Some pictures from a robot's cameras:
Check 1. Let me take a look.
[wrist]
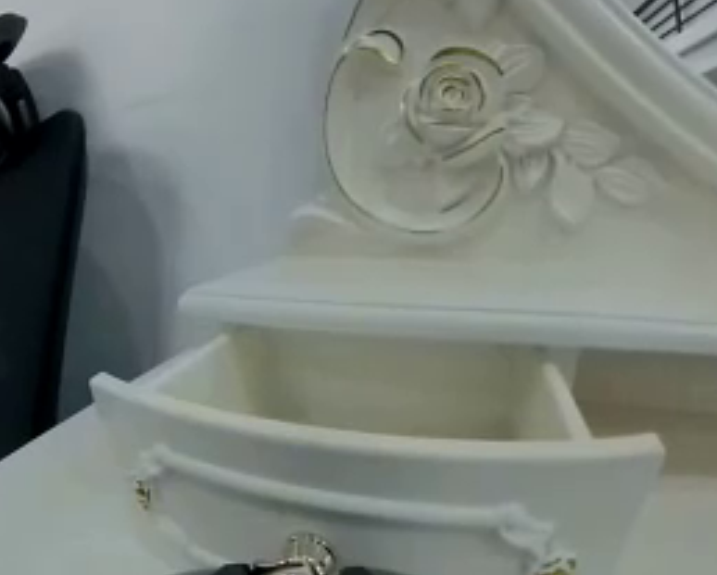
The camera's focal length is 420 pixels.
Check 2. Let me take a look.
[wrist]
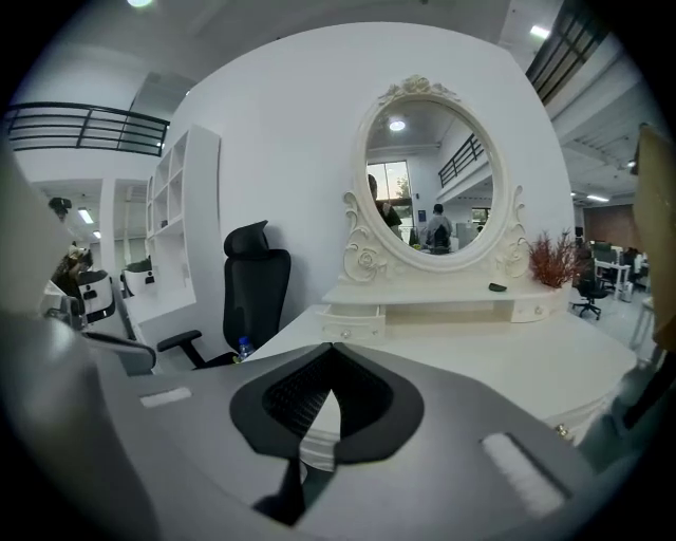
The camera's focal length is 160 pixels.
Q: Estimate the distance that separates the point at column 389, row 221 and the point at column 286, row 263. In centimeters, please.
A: 41.1 cm
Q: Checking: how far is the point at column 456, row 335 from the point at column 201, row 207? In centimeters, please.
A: Estimated: 135.9 cm.
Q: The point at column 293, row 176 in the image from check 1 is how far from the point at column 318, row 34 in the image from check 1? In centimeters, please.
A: I get 12.9 cm.
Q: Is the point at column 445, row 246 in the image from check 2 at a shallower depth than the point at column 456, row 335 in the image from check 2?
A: no
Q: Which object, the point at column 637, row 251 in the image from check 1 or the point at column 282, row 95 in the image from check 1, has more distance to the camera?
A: It's the point at column 282, row 95 in the image from check 1.
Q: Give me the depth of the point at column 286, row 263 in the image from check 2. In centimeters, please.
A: The camera is 61.6 cm from the point at column 286, row 263 in the image from check 2.
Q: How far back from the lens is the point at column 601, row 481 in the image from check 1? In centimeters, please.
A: Maybe 9.5 cm.
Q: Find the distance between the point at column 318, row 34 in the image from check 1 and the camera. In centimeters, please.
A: It's 35.6 cm away.
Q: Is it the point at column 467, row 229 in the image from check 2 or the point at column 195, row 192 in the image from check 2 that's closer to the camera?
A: Looks like the point at column 467, row 229 in the image from check 2.
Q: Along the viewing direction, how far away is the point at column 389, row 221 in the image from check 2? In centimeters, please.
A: 50.2 cm from the camera.
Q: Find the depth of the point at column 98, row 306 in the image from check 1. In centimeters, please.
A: It's about 48.3 cm away.
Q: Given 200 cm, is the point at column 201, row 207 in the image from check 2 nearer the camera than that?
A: yes
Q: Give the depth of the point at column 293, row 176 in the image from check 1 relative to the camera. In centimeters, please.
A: Around 38.5 cm.
